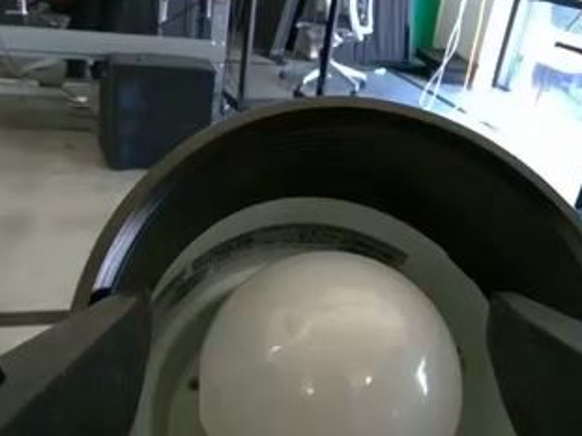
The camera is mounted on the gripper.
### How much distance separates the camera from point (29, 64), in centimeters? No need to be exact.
283 cm

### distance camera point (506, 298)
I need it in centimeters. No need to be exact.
10 cm

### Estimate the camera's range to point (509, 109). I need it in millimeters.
4461 mm

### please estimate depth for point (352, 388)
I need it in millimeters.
111 mm

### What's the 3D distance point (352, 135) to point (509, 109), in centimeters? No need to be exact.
466 cm

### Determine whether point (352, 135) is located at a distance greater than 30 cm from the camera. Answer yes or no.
No

